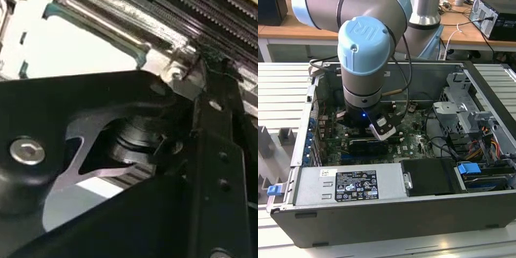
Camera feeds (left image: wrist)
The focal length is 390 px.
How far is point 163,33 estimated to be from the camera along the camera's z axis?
0.478 feet

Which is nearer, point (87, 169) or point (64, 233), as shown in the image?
point (64, 233)

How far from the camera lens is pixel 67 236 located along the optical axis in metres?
0.066

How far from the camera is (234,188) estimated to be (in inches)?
3.16

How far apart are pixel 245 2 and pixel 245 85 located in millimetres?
42

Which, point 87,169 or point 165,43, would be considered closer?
point 87,169

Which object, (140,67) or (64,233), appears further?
(140,67)

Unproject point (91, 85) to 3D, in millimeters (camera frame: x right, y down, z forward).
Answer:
(-9, -11, 101)

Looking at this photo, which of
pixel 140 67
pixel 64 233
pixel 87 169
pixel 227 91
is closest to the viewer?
pixel 64 233

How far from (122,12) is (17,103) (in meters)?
0.073

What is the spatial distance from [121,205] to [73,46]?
0.095 m

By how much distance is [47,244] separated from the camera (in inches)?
2.53

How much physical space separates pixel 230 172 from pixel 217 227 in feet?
0.062

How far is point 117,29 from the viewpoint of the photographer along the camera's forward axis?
0.486ft

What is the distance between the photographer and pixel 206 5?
130mm

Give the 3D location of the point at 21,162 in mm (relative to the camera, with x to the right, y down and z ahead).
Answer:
(-19, 6, 72)

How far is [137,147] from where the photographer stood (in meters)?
0.114

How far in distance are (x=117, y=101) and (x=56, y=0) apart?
63 millimetres

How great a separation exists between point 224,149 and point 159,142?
2.8 centimetres

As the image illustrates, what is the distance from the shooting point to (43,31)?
6.09 inches

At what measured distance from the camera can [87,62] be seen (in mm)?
160

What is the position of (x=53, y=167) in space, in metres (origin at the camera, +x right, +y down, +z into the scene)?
(-0.014, 0.007, 0.074)

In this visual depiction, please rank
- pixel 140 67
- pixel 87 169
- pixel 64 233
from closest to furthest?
pixel 64 233, pixel 87 169, pixel 140 67
